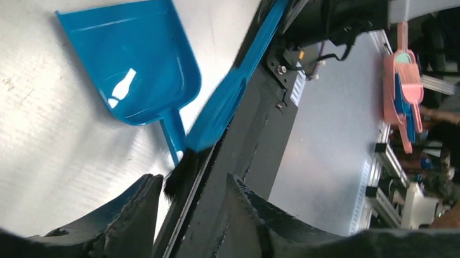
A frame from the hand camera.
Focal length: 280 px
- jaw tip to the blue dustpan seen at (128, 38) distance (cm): 19
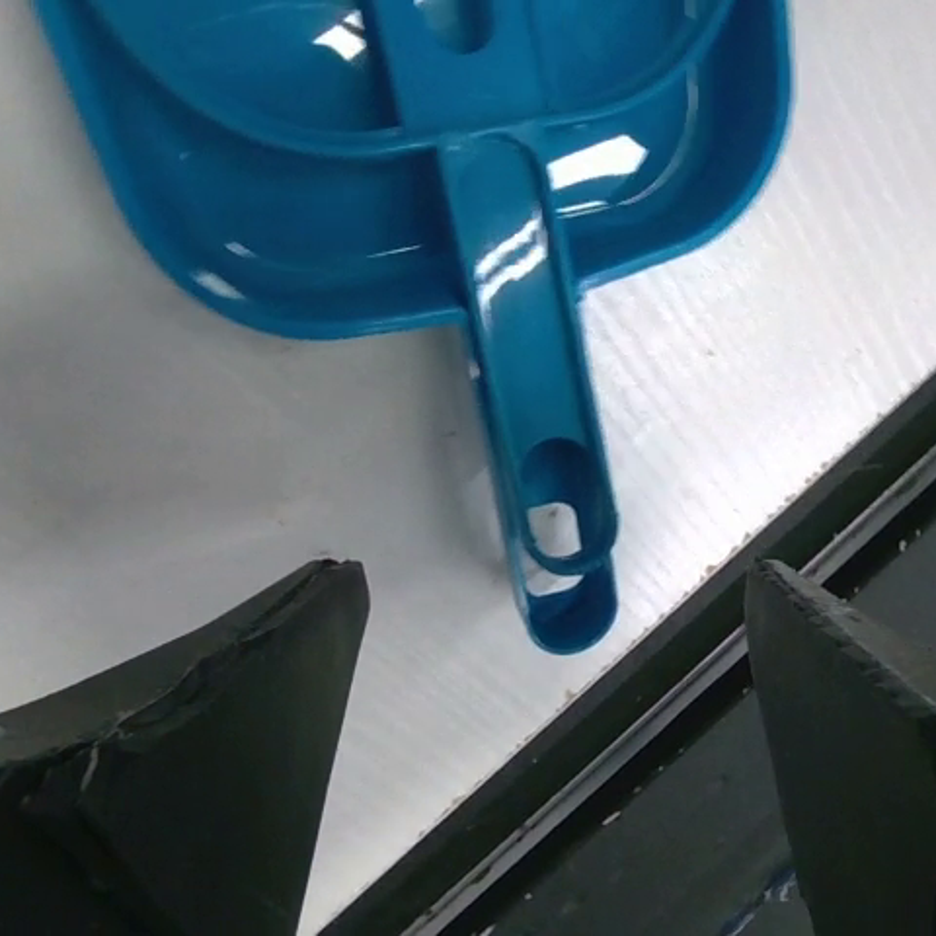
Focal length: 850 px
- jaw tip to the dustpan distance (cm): 8
